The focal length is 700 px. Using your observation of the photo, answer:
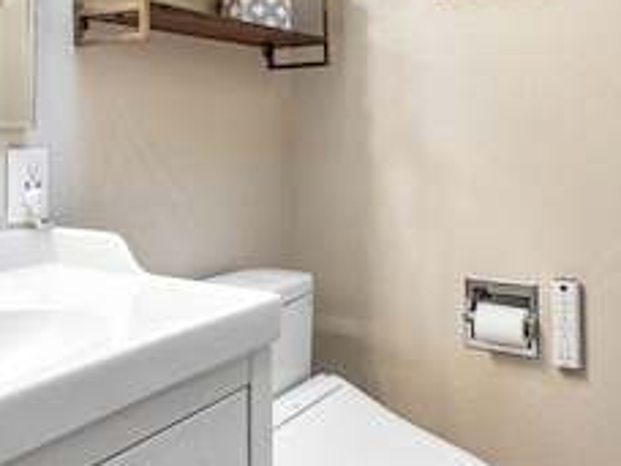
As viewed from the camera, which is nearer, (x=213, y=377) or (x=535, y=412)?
(x=213, y=377)

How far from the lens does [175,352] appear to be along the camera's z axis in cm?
72

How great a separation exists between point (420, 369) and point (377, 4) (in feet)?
2.91

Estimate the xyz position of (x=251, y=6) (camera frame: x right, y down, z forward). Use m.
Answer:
(-0.13, -0.50, 1.47)

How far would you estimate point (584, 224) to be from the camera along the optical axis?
4.91ft

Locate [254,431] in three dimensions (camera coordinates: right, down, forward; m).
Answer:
(-0.07, 0.24, 0.91)

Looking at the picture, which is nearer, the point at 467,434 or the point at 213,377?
the point at 213,377

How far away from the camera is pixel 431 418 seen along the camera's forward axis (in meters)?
1.72

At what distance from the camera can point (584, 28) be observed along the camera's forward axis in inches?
56.8

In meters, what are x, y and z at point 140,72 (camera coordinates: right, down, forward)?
(-0.35, -0.33, 1.39)

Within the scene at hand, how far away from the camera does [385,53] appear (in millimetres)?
1679

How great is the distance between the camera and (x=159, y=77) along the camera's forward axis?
4.70 ft

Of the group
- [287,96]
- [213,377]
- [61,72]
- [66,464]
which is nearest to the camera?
[66,464]

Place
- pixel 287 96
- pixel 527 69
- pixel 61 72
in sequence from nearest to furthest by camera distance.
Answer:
pixel 61 72
pixel 527 69
pixel 287 96

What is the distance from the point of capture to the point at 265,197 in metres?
1.78

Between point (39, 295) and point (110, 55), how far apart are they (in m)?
0.54

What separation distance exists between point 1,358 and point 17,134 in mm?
439

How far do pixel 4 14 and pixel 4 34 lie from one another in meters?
0.03

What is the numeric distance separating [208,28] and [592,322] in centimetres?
100

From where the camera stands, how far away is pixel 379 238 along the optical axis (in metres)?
1.74

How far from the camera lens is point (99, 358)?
0.64m

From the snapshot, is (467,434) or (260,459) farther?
(467,434)

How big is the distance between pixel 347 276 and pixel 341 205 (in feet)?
0.59
